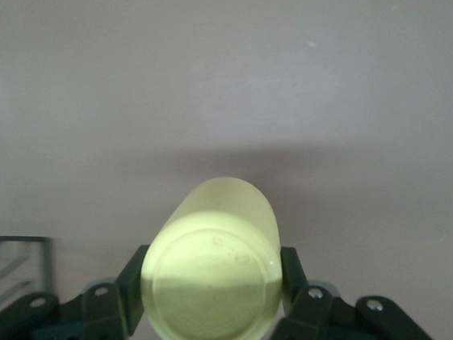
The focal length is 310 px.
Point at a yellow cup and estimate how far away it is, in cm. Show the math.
Position in the image: (211, 266)
Endpoints: (144, 258), (279, 258)
Span in the image = 279 - 144 = 135 px
True span ≈ 5.2 cm
Depth = focal length * true span / span in the image = 310 * 5.2 / 135 = 11.9 cm
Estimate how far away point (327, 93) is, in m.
0.346
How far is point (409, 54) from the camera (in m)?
0.334
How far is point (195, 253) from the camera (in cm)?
11.6
